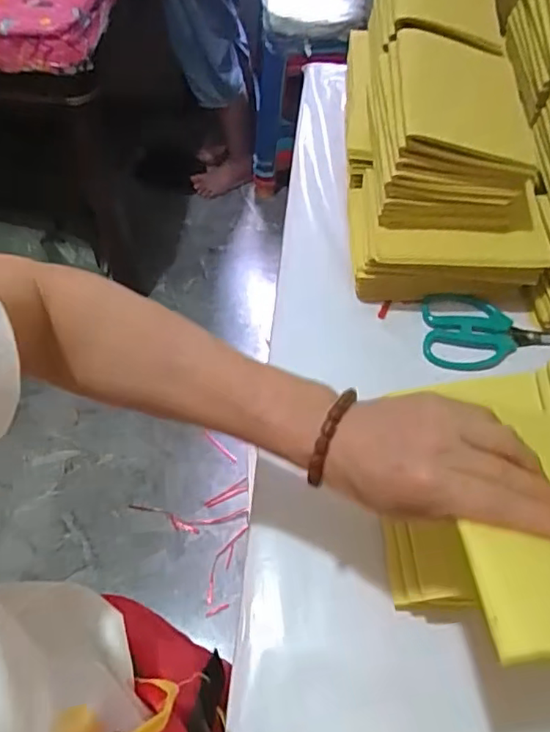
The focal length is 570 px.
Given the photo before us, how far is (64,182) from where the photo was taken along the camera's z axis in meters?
2.067

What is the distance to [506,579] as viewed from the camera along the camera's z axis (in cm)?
27.0

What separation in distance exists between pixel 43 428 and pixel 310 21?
4.322 ft

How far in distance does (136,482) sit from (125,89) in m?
1.190

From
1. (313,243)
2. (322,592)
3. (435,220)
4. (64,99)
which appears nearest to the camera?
(322,592)

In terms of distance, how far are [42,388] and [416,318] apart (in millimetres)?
1299

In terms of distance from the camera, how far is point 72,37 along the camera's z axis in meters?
1.053

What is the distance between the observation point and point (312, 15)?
63.41 inches

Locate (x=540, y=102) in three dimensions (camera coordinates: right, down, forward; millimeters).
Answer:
(271, -268, 583)

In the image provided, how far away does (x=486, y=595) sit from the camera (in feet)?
0.855

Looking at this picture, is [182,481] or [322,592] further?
[182,481]

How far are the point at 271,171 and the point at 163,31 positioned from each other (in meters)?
0.574

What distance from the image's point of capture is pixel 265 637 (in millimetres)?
403

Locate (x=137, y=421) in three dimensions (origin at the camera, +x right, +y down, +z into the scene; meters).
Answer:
(-0.363, 0.147, 1.511)

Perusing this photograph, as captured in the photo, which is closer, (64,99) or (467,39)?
(467,39)

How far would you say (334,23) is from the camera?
5.091ft

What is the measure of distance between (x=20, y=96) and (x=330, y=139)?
2.482 feet

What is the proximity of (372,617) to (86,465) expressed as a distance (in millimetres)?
1157

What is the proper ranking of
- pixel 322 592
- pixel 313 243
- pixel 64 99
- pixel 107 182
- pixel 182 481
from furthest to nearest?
pixel 107 182 → pixel 182 481 → pixel 64 99 → pixel 313 243 → pixel 322 592

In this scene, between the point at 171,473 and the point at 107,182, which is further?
the point at 107,182

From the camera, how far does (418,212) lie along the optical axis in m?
0.512

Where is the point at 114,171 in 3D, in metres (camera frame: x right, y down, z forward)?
(-0.566, -0.686, 2.020)

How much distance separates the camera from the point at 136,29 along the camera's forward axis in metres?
1.516
